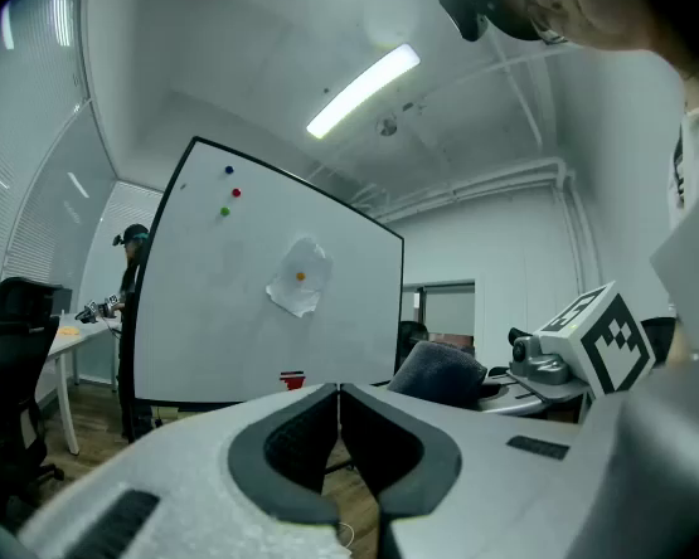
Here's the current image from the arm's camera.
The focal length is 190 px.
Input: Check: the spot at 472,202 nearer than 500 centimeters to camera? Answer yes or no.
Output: yes
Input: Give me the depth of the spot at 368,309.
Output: Somewhere near 95.4 centimeters.
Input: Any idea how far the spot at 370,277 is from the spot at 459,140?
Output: Straight line: 247.0 centimeters.
